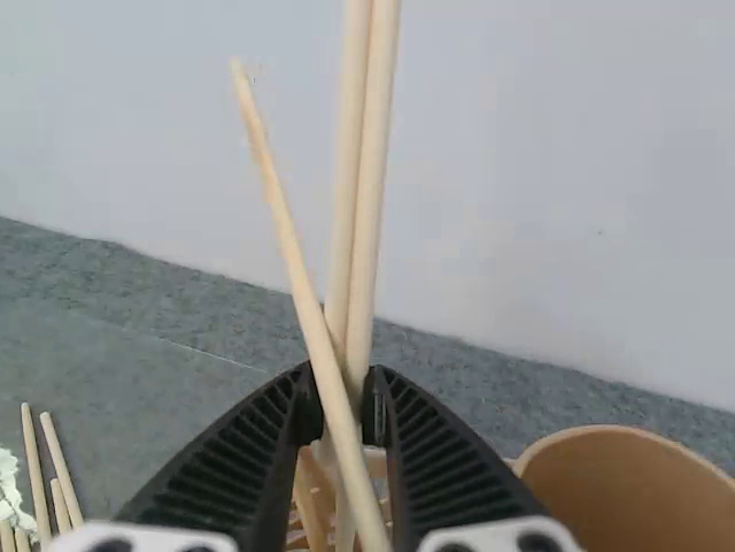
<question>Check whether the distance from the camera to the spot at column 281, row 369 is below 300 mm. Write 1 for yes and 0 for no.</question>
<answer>0</answer>
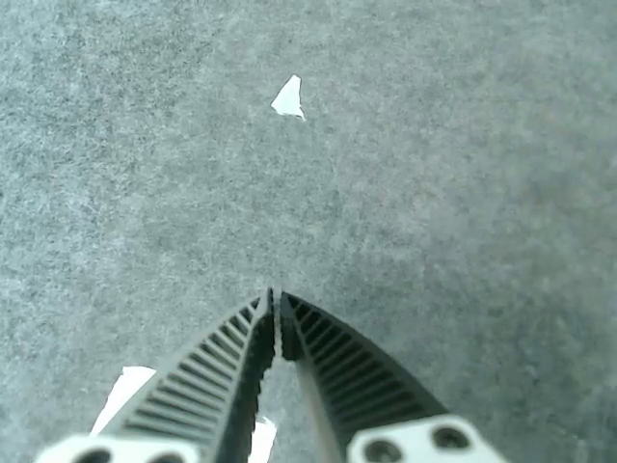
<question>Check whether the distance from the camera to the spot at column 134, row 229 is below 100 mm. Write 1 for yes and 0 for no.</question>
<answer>0</answer>
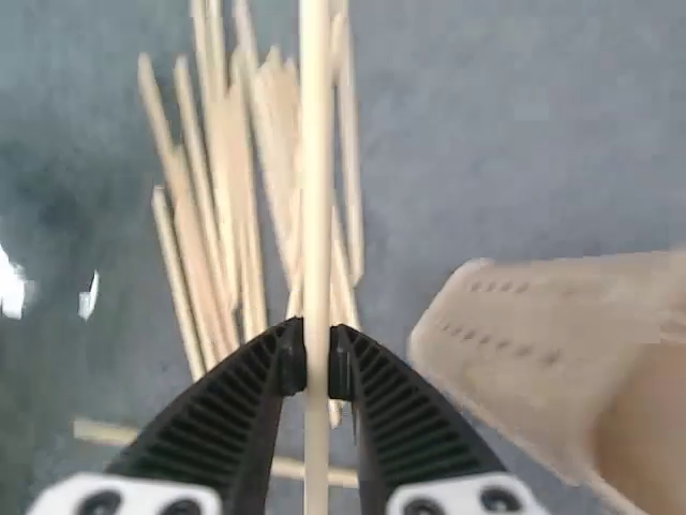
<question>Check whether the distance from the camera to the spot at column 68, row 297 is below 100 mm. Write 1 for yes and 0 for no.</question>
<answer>0</answer>
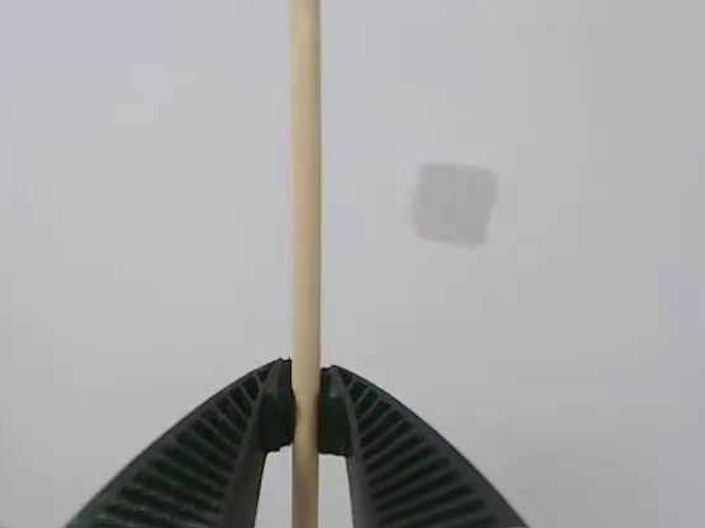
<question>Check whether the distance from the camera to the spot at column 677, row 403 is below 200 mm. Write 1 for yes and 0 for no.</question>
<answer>0</answer>
